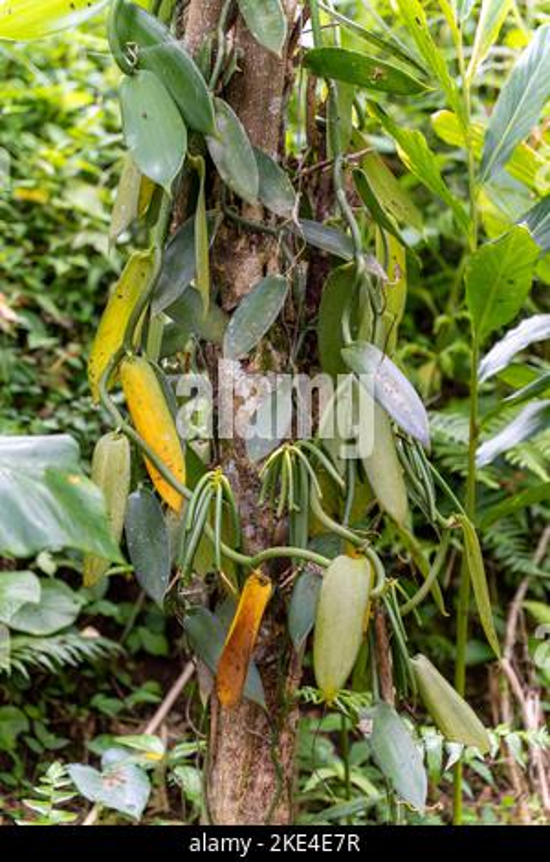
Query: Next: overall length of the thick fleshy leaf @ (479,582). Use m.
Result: about 0.144 m
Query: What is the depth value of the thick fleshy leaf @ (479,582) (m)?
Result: about 1.591 m
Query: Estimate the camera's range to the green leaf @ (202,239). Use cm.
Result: about 151.3 cm
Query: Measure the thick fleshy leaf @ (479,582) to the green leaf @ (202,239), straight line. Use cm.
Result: about 43.3 cm
